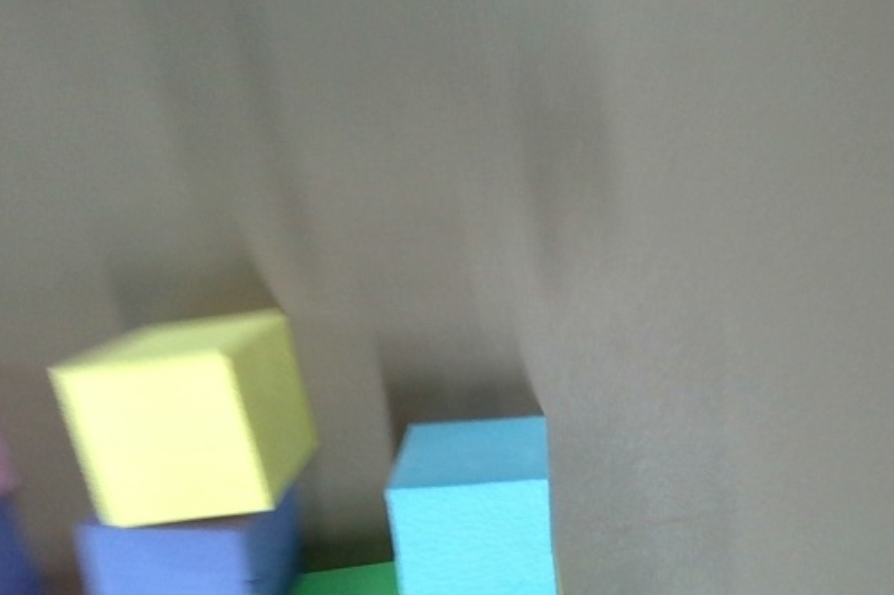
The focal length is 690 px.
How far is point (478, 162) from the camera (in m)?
0.27
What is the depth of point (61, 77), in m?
0.26
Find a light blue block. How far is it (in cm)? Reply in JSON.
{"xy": [468, 489], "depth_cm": 22.8}
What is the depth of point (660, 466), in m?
0.31
